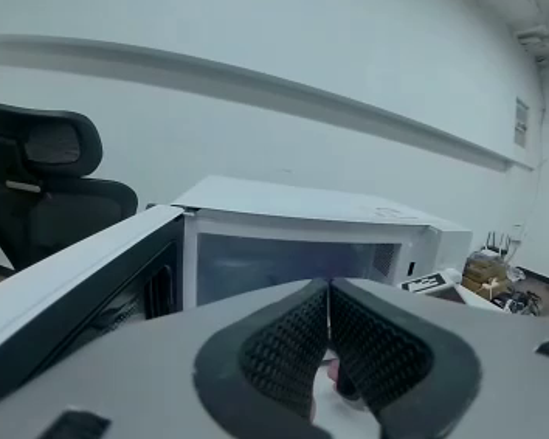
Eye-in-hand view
1. Find a microwave. Give the pixel, then the depth in millimeters.
(296, 222), 280 millimeters
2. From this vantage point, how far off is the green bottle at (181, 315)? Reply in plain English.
I don't see any green bottle in this image.
